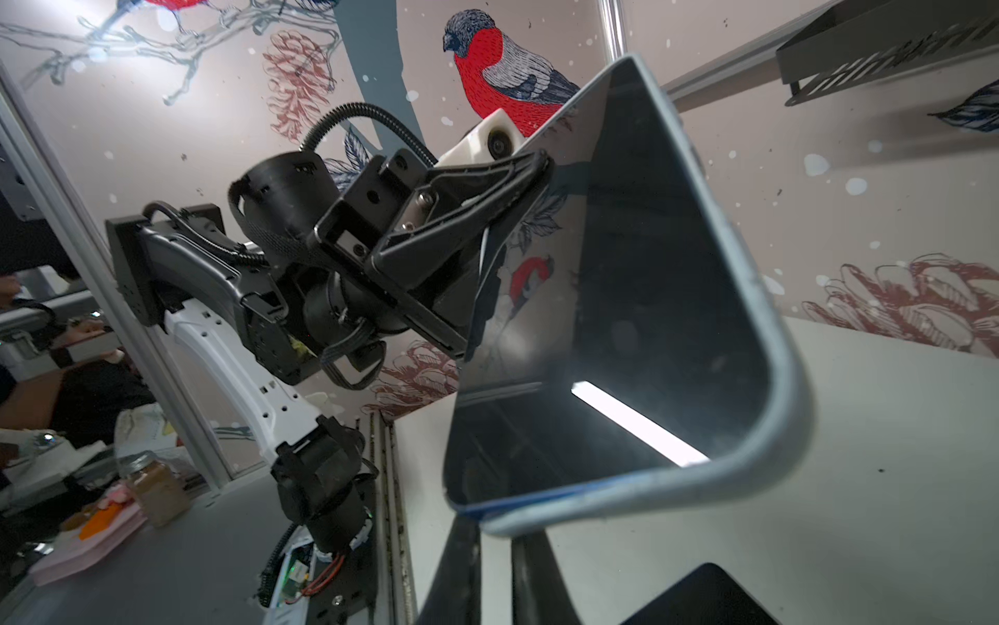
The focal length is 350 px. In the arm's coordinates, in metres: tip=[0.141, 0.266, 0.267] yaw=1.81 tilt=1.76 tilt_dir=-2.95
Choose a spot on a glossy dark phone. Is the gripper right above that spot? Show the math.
Glossy dark phone: pixel (560, 385)
Spot straight below the gripper: (494, 507)
Error right in the picture: about 0.023 m
Error up in the picture: about -0.010 m (measured in the arm's xy plane; from this camera angle, the point appears above the landing spot)
Picture right, in the arm's axes = (cos(yaw), sin(yaw)) = (cos(1.81), sin(1.81)) = (-0.237, 0.972)
Picture up, in the arm's axes = (-sin(yaw), cos(yaw)) = (-0.972, -0.237)
Move = error right * picture right + error up * picture up = 0.023 * (-0.237, 0.972) + (-0.010) * (-0.972, -0.237) = (0.004, 0.025) m
New position = tip + move = (0.141, 0.266) + (0.004, 0.025) = (0.145, 0.291) m
Distance to move = sqrt(0.004^2 + 0.025^2) = 0.025 m
Lined up (within 0.02 m)? 0.025 >= 0.02, so no
